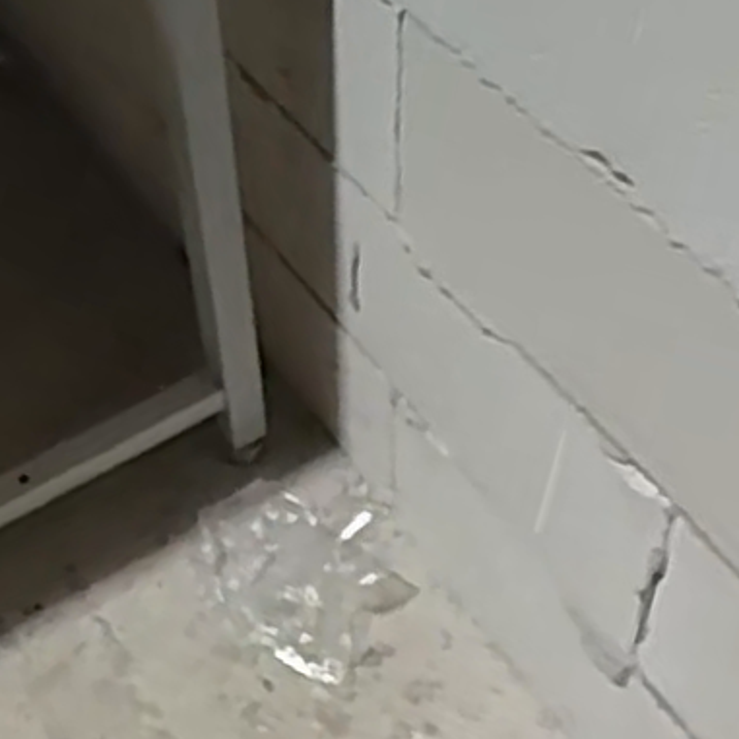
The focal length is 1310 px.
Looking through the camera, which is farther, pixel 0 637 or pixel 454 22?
pixel 0 637

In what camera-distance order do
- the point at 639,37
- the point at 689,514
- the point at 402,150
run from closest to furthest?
the point at 639,37, the point at 689,514, the point at 402,150

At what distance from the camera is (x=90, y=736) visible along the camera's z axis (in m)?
1.090

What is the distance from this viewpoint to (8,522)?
113.2 centimetres

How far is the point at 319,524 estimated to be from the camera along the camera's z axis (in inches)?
47.73

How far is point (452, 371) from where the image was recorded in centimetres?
98.2

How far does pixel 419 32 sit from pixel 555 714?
0.624 metres

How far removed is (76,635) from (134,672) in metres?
0.063

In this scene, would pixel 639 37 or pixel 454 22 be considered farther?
pixel 454 22

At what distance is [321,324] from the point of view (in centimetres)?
122.5

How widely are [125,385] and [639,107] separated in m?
0.721

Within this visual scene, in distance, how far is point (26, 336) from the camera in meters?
1.238

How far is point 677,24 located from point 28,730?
786mm

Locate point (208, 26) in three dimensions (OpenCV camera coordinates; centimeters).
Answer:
(-11.2, -23.9, 89.1)

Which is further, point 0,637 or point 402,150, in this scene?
point 0,637

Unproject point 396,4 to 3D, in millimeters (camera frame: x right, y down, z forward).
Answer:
(17, -226, 798)

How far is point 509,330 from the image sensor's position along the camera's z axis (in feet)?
2.880

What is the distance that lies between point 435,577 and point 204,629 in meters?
0.209

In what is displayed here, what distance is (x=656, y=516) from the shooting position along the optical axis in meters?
0.840

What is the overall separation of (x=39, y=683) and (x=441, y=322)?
18.60 inches

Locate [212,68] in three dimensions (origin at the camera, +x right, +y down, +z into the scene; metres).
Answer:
(-0.112, -0.214, 0.914)

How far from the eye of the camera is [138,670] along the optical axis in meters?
1.130

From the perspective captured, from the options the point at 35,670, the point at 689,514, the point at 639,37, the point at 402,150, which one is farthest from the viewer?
the point at 35,670
